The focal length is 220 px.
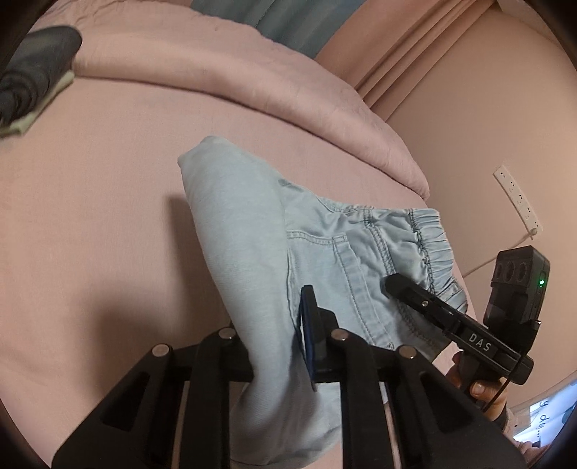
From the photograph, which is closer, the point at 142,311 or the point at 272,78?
the point at 142,311

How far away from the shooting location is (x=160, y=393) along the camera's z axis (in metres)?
0.05

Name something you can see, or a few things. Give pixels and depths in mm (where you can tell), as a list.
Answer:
- wall power strip (516, 198)
- rolled pink duvet (252, 83): 309 mm
- pink bed sheet (90, 217)

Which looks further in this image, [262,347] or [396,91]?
[396,91]

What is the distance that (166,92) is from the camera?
0.804ft

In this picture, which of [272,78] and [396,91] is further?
[396,91]

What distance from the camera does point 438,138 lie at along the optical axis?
103.9cm

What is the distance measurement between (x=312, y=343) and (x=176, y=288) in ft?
0.39

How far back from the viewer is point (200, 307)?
0.15m

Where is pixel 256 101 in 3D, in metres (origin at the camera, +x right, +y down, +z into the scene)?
(-0.056, -0.240, 0.337)

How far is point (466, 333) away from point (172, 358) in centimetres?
21.8

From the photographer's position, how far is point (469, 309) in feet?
1.72

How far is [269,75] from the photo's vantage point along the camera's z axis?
0.32 m

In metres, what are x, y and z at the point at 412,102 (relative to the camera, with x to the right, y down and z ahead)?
(0.862, -0.936, 1.146)

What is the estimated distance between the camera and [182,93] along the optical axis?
0.27 m

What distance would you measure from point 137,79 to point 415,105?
1579 millimetres

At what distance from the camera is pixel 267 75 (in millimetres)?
314

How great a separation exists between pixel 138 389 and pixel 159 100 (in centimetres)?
32.9
